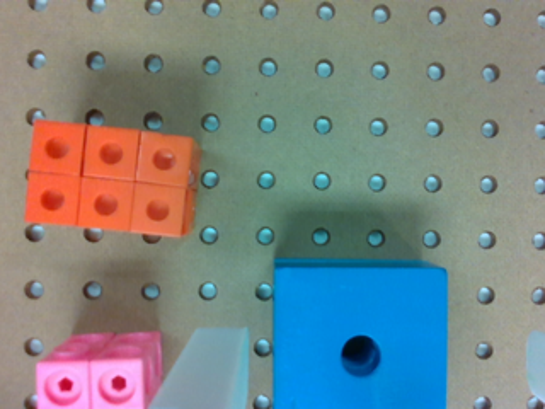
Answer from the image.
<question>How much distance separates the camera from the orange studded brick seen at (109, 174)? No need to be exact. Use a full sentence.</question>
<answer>In camera coordinates, the orange studded brick seen at (109, 174) has a depth of 194 mm.</answer>
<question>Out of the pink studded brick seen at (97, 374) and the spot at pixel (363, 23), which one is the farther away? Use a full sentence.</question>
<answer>Seen from the camera, of the pink studded brick seen at (97, 374) and the spot at pixel (363, 23) the further one is the spot at pixel (363, 23).</answer>
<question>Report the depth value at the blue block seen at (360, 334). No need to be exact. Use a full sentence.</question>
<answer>The blue block seen at (360, 334) is at a depth of 208 mm.</answer>
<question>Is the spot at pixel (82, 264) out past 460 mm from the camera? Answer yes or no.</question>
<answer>no</answer>
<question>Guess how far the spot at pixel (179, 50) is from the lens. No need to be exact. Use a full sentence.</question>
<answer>Along the camera's viewing axis, the spot at pixel (179, 50) is 233 mm out.</answer>
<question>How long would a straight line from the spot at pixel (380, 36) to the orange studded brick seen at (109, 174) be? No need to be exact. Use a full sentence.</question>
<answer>The orange studded brick seen at (109, 174) lies at a distance from the spot at pixel (380, 36) of about 133 mm.</answer>
